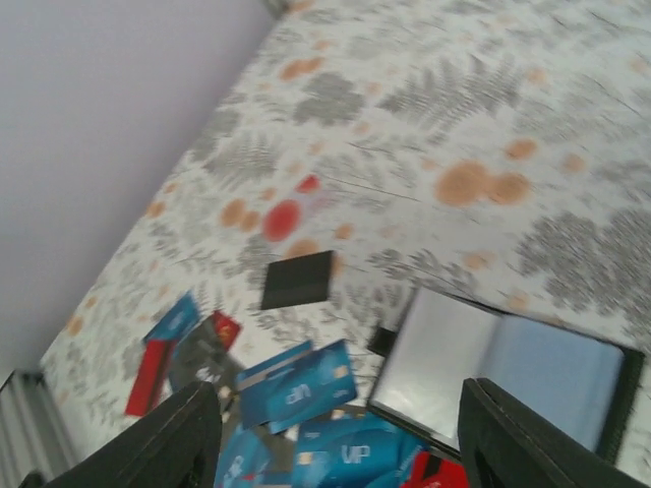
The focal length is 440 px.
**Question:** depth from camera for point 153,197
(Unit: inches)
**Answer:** Its depth is about 28.3 in.

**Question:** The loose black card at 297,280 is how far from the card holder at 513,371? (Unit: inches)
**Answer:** It comes to 8.8 in.

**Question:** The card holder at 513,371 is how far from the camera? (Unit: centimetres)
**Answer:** 27.2 cm, roughly.

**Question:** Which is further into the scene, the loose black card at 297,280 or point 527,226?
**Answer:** The loose black card at 297,280 is more distant.

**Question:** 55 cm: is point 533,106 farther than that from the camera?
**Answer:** no

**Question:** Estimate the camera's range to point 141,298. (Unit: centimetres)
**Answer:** It's 57.2 cm away.

